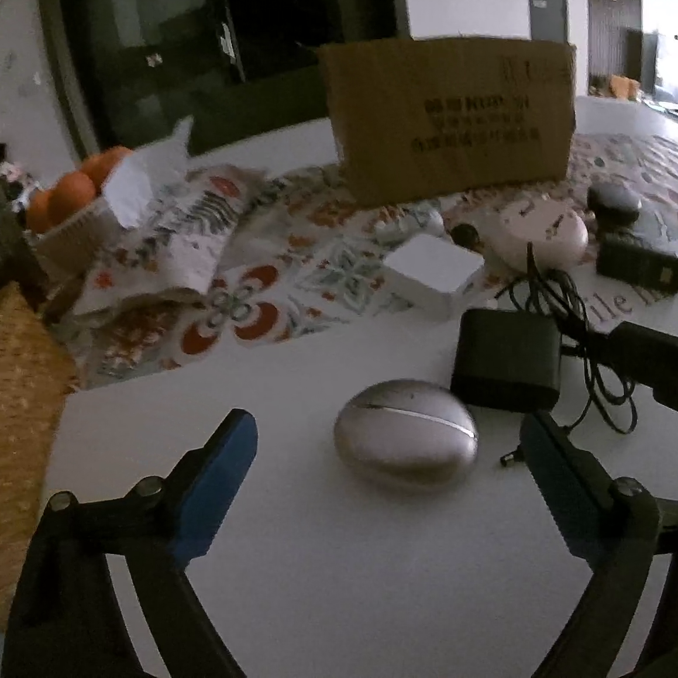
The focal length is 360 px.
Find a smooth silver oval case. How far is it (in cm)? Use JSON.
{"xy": [402, 433], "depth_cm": 13.7}
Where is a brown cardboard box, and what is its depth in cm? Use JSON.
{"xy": [432, 116], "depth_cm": 26.5}
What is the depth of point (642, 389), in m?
0.159
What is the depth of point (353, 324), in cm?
22.2
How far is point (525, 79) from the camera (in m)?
0.250
